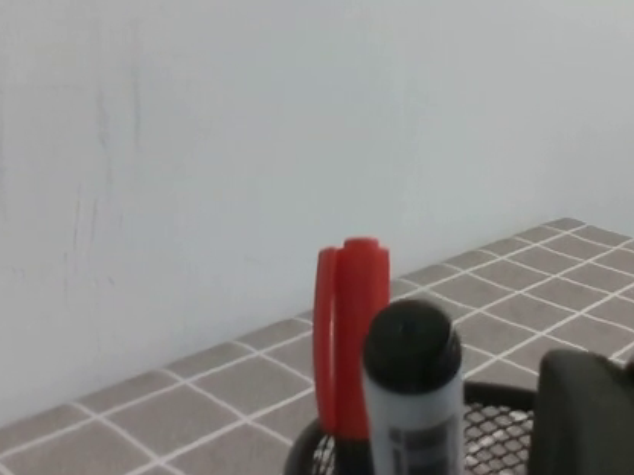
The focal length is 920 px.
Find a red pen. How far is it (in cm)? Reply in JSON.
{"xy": [351, 273], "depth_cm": 18.2}
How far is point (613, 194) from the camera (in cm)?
78.4
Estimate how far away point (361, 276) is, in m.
0.18
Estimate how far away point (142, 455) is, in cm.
35.9
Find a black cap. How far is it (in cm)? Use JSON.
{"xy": [412, 349], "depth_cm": 13.6}
